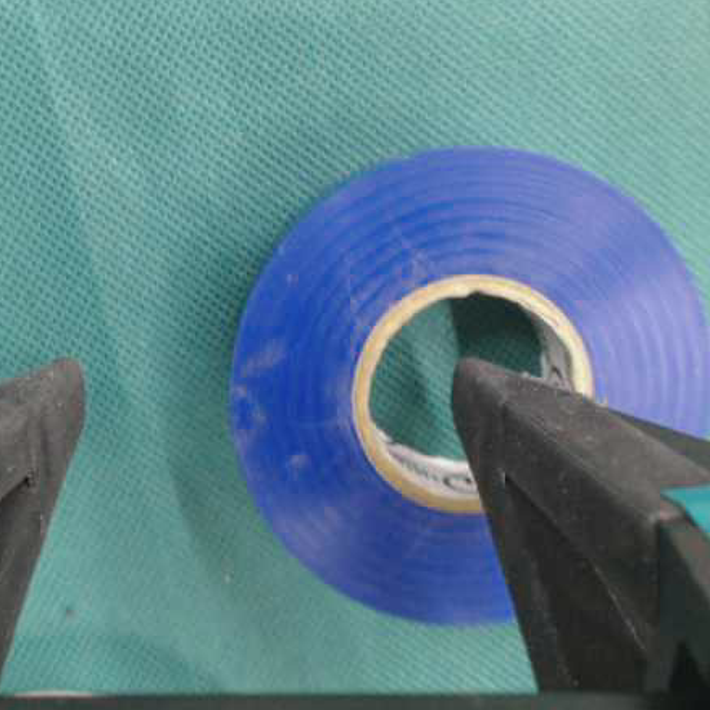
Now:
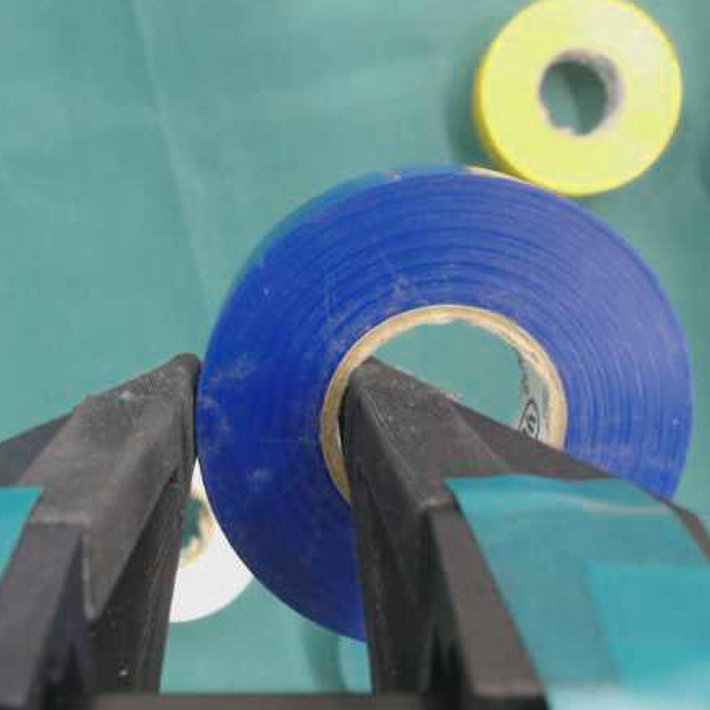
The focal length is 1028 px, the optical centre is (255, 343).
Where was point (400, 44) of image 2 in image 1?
out of view
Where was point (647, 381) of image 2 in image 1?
moved
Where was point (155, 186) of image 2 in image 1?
[19, 170]
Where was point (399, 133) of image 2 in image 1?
[608, 53]
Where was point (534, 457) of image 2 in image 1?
on the gripper
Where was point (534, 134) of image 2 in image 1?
out of view
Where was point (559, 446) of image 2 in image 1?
moved
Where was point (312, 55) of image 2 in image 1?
out of view
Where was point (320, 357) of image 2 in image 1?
moved
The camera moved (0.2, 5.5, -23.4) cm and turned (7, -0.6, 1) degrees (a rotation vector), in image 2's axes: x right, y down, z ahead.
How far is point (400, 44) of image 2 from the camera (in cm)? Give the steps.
In image 1: out of view, so can't triangulate
Depth ≈ 40.3 cm
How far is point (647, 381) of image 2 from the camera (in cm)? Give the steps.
In image 1: it moved, so can't triangulate
Depth ≈ 14.6 cm
